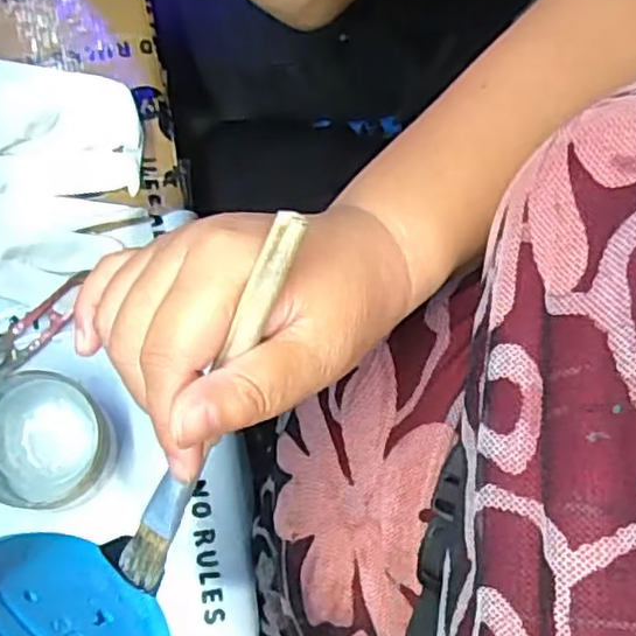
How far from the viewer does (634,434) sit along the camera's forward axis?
186 millimetres

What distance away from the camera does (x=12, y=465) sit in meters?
0.44

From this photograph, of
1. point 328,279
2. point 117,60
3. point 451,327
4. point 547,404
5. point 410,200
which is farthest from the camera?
point 117,60

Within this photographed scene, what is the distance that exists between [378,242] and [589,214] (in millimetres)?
74

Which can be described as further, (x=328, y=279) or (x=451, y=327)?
(x=451, y=327)

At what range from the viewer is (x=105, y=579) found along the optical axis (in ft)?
0.88

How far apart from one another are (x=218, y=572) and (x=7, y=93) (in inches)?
14.35

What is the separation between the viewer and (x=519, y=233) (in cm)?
24.8

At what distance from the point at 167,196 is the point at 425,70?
0.35m

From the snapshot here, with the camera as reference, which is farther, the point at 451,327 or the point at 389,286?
the point at 451,327

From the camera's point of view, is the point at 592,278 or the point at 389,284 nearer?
the point at 592,278

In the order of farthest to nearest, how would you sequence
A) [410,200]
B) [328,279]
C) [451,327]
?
[451,327] > [410,200] > [328,279]

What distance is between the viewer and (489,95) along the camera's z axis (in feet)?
1.00

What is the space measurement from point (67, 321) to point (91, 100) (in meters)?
0.16

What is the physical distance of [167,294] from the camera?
238 millimetres

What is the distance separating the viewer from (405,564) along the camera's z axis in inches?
11.43

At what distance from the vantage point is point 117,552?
27.9 centimetres

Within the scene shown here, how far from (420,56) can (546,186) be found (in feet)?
1.76

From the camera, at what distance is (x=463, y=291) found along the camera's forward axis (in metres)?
0.33

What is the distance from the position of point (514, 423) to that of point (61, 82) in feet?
1.40

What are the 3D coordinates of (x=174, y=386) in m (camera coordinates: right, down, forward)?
(-0.046, 0.022, 0.228)

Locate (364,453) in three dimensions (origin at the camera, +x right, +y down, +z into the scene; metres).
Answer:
(0.021, 0.060, 0.322)

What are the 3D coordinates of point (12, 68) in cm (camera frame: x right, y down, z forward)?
(-21.3, -17.3, 50.7)
